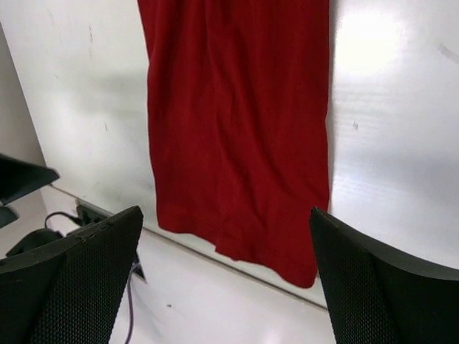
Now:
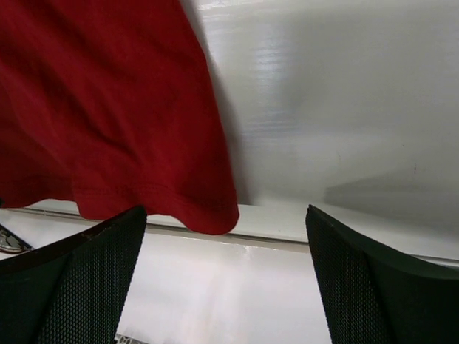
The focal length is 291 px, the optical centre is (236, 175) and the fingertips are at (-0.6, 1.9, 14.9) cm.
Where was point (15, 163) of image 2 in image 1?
[187, 207]
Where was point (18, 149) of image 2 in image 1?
[195, 201]
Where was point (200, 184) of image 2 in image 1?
[301, 255]
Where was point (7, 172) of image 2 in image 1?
[178, 211]
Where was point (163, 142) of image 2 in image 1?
[290, 226]
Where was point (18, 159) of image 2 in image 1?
[190, 206]
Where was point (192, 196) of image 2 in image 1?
[293, 261]
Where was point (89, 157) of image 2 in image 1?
[240, 220]
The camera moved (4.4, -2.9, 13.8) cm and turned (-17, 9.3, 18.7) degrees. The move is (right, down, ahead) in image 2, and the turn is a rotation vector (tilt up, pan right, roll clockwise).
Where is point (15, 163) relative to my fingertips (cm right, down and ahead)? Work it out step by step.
In image 1: (187, 207)
Lens distortion: small
Without the rotation = (187, 207) rotated by (17, -9.3, -18.7) degrees = (136, 144)
Parallax in x = 136 − 15 = 121 px
Pixels from centre = 136 − 236 = -100 px
Depth = (focal length × move right − pixels from centre × move ahead) / parallax = (291 × 4.4 − (-100) × 13.8) / 121 = (1280.4 − (-1380)) / 121 = 2660.4 / 121 = 22.0 cm
Right of the camera ≈ -17.0 cm
Down from the camera ≈ -0.9 cm
From the fingertips = (right, down, depth) − fingertips = (-17.0, -0.9, 22.0) − (-0.6, 1.9, 14.9) = (-16.4, -2.8, 7.1) cm
Is that point where the fingertips would close? no
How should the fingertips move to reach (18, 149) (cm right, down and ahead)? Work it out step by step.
In image 1: (195, 201)
Lens distortion: small
Without the rotation = (195, 201) rotated by (17, -9.3, -18.7) degrees = (142, 135)
Parallax in x = 142 − 18 = 124 px
Pixels from centre = 142 − 236 = -94 px
Depth = (focal length × move right − pixels from centre × move ahead) / parallax = (291 × 4.4 − (-94) × 13.8) / 124 = (1280.4 − (-1297.2)) / 124 = 2577.6 / 124 = 20.8 cm
Right of the camera ≈ -15.8 cm
Down from the camera ≈ -1.9 cm
From the fingertips = (right, down, depth) − fingertips = (-15.8, -1.9, 20.8) − (-0.6, 1.9, 14.9) = (-15.2, -3.8, 5.9) cm
Is that point where the fingertips would close? no
